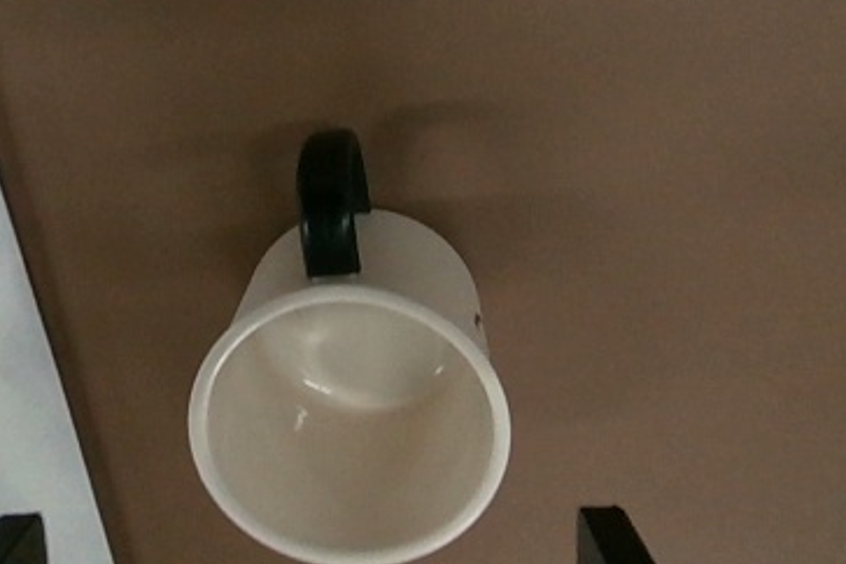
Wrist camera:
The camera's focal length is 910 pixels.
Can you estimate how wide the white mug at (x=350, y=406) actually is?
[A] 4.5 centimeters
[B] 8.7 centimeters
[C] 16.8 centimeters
[B] 8.7 centimeters
